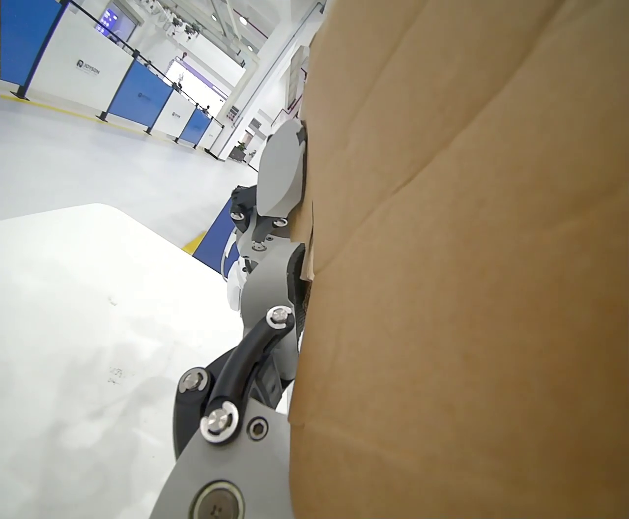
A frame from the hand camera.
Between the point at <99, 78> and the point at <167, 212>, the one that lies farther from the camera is the point at <99, 78>.
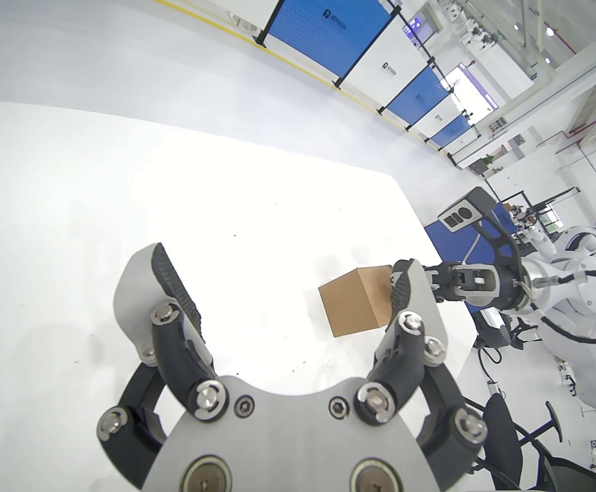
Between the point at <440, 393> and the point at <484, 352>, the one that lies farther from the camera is the point at <484, 352>.
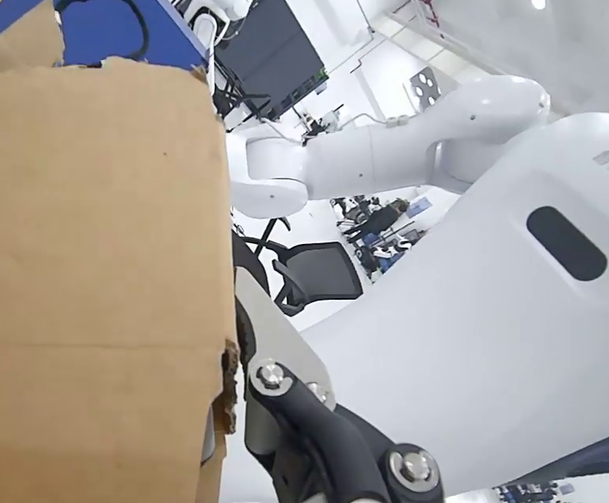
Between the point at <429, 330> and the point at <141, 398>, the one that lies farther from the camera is the point at <429, 330>.
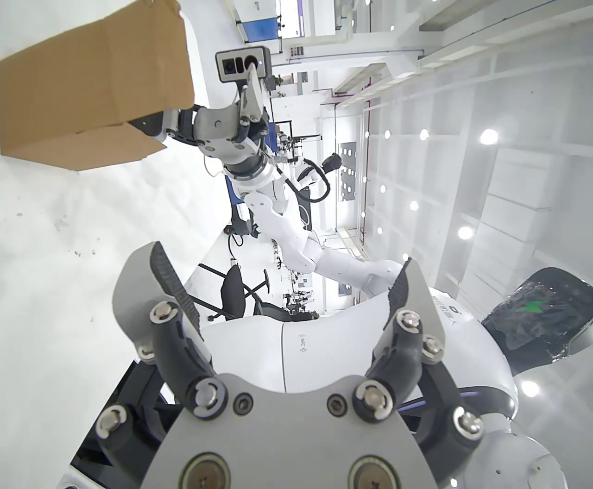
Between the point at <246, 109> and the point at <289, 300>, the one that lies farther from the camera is the point at <289, 300>.
